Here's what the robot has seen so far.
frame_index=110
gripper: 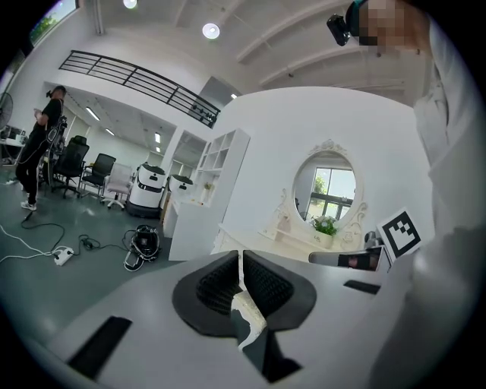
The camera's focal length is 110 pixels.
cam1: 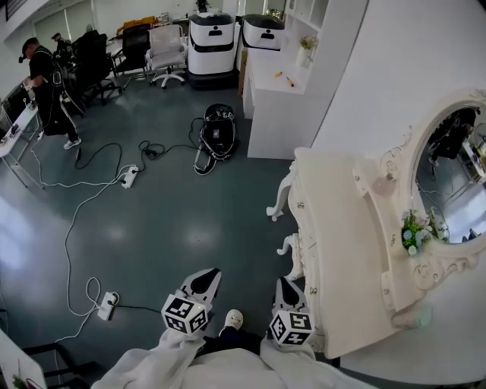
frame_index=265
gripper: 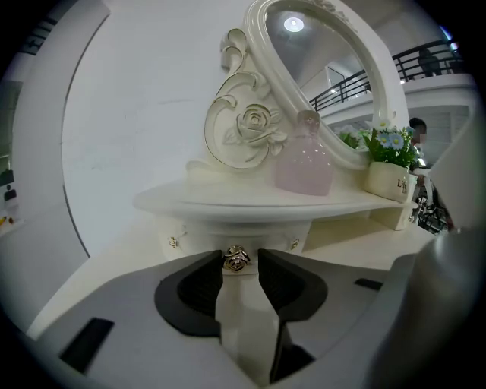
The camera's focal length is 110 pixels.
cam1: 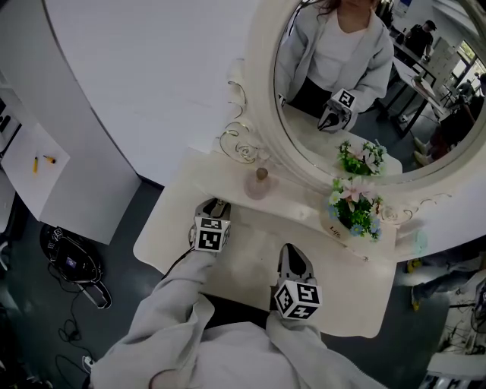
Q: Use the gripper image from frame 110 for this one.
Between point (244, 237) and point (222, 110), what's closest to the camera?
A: point (244, 237)
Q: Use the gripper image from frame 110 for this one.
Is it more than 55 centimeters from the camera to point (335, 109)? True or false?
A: true
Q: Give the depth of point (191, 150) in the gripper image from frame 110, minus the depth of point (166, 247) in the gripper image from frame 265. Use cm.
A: 393.8 centimeters
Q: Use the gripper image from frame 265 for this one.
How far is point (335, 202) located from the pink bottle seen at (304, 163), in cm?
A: approx. 5.5 centimeters
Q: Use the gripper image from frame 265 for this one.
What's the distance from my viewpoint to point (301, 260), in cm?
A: approx. 6.7 centimeters
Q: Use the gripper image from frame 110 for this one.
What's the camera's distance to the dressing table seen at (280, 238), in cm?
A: approx. 79.0 centimeters
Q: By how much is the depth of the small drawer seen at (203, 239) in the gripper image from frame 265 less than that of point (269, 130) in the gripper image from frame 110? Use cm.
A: 120.5 centimeters
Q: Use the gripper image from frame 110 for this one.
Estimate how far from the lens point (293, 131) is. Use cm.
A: approx. 103.2 centimeters
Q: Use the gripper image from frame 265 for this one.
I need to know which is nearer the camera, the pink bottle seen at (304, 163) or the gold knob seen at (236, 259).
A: the gold knob
